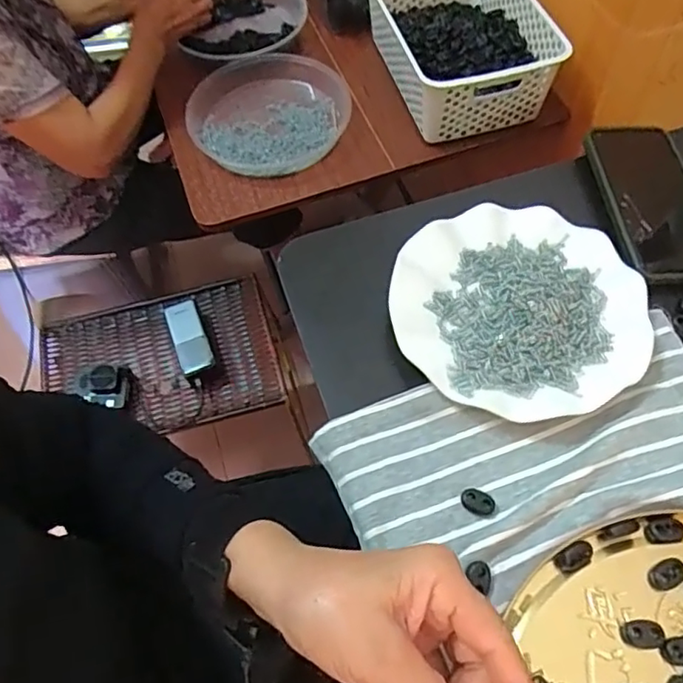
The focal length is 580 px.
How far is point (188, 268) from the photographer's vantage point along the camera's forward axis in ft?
5.19

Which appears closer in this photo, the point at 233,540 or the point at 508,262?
the point at 233,540

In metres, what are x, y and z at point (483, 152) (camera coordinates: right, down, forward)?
(0.208, -0.278, 0.858)

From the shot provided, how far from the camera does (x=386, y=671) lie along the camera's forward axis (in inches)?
9.84

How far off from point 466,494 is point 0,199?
0.89m

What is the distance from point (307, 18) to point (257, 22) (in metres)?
0.13

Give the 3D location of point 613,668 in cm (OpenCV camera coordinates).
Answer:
(15.5, 18.7, 33.3)

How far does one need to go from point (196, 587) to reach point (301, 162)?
642mm

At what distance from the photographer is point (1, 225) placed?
38.12 inches

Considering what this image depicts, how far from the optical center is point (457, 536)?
37.5cm

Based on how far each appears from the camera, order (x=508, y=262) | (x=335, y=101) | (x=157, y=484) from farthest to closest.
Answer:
(x=335, y=101)
(x=508, y=262)
(x=157, y=484)

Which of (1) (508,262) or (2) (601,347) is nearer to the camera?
(2) (601,347)

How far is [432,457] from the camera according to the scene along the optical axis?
0.40m

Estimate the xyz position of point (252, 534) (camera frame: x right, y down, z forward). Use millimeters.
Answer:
(-47, 103, 310)

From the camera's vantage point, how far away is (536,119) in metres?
0.88

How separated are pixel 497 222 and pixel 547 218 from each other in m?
0.04

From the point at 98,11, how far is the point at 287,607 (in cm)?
102.4

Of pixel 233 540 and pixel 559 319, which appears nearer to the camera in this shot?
pixel 233 540

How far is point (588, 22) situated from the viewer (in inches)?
32.43

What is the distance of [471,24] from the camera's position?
87.3 cm

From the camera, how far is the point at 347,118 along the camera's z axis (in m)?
0.85

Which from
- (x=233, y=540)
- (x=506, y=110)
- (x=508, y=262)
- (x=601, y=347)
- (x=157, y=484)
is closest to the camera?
(x=233, y=540)

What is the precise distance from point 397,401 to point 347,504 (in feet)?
0.26
